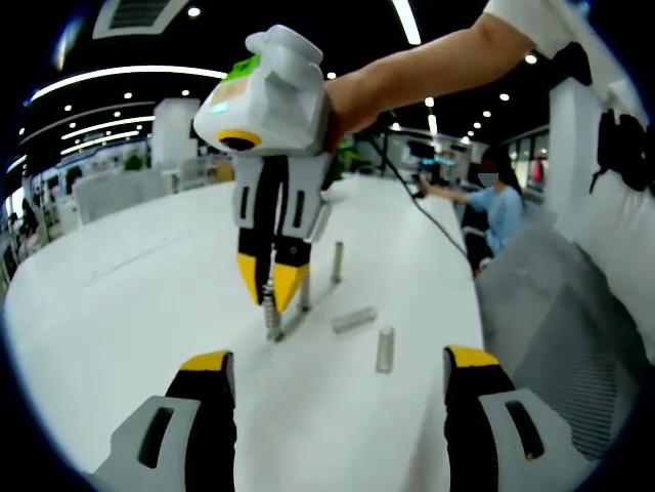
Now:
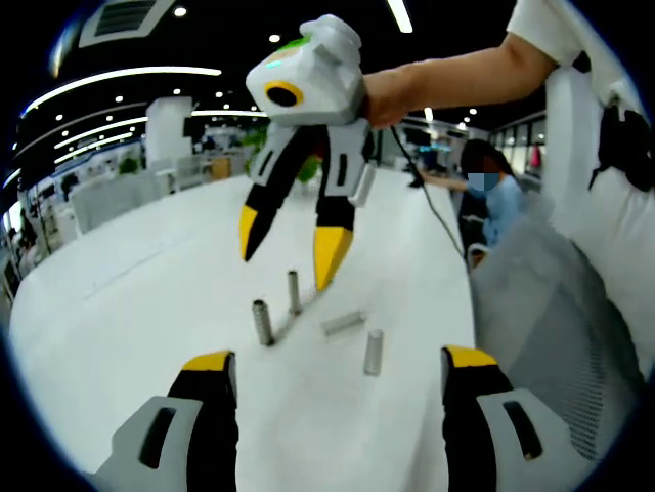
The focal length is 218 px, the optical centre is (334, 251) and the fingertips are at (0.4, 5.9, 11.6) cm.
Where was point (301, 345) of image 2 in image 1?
[310, 342]
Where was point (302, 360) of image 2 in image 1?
[311, 356]
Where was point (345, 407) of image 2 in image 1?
[353, 404]
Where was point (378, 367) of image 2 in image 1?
[390, 364]
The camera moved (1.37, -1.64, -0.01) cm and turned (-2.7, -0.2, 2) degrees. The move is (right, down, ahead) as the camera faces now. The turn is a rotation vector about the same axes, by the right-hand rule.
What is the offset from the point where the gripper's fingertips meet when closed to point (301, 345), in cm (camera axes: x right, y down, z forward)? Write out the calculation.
Match in image 1: (310, 342)
Lens distortion: too large to triangulate
Depth by eye ≈ 21.1 cm
Right of the camera ≈ -3.5 cm
Down from the camera ≈ 9.9 cm
Offset = (right, down, depth) − fingertips = (-3.5, 9.9, 21.1) − (0.4, 5.9, 11.6) = (-3.9, 4.0, 9.5) cm
Is that point where the fingertips would close? no
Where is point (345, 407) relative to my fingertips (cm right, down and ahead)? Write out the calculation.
Match in image 1: (353, 404)
Lens distortion: too large to triangulate
Depth by eye ≈ 15.2 cm
Right of the camera ≈ 0.9 cm
Down from the camera ≈ 13.4 cm
Offset = (right, down, depth) − fingertips = (0.9, 13.4, 15.2) − (0.4, 5.9, 11.6) = (0.5, 7.5, 3.6) cm
Is that point where the fingertips would close? no
